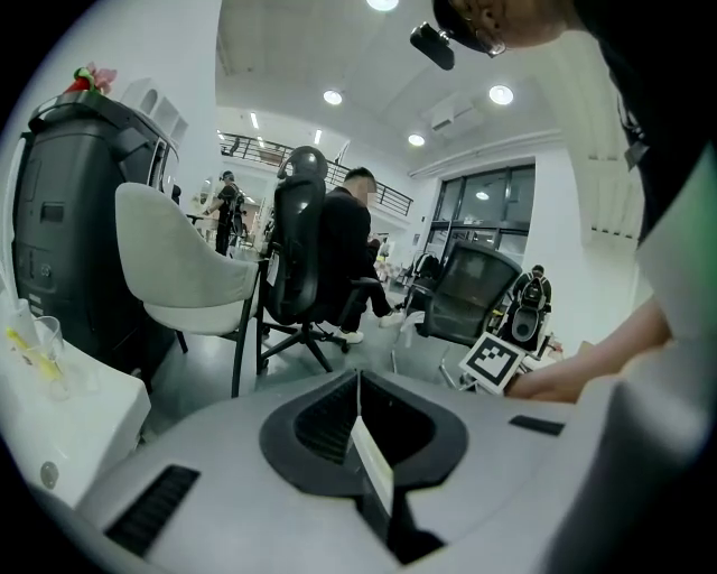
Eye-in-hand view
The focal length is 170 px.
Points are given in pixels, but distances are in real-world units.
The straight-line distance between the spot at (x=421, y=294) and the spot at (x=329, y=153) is 634 cm.
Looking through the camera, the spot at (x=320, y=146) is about 484 cm away.
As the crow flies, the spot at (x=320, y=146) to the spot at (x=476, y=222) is 566 cm.
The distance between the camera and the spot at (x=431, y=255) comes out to 516 cm.
